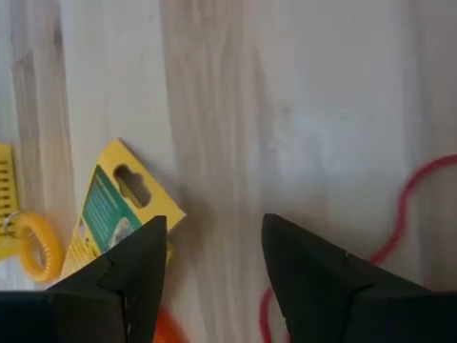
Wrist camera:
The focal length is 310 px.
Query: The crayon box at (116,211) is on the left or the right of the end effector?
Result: Left.
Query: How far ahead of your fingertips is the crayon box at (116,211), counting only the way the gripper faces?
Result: 3.2 centimeters.
